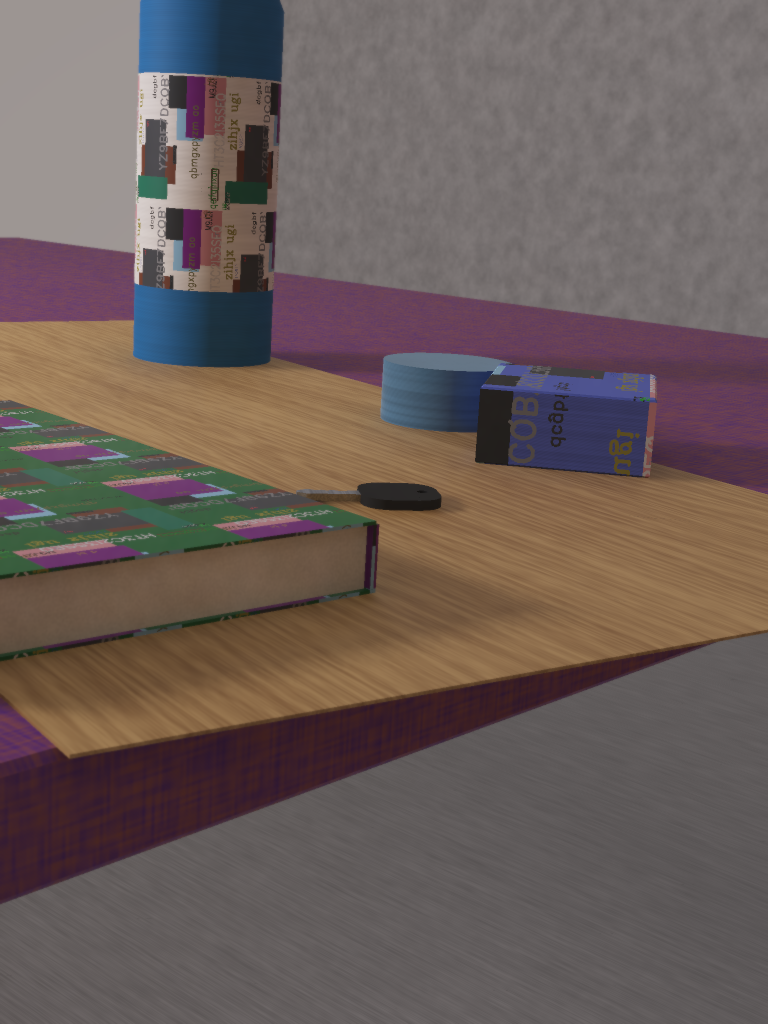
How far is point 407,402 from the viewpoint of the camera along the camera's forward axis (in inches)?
26.18

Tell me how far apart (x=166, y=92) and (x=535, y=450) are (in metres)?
0.32

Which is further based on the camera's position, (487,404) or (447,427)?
(447,427)

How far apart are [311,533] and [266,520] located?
1.5 centimetres

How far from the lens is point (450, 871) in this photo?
1.86 metres

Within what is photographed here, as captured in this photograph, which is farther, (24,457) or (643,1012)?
(643,1012)

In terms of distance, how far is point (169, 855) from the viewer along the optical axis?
1.86m

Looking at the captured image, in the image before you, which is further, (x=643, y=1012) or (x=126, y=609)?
(x=643, y=1012)

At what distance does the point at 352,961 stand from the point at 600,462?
1173 mm

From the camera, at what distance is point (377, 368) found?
33.57 inches

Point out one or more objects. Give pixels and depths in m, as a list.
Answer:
- box (567, 420): 0.586 m

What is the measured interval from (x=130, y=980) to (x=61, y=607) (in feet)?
4.35

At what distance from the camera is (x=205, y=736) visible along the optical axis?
32.4 cm

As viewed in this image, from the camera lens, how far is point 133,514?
1.306 ft

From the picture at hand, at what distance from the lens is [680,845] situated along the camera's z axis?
1970 mm

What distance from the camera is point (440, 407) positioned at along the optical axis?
2.164 ft

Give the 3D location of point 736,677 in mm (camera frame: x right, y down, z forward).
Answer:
(611, 287, 2644)

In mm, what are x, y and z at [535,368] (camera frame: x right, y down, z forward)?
(65, -61, 651)
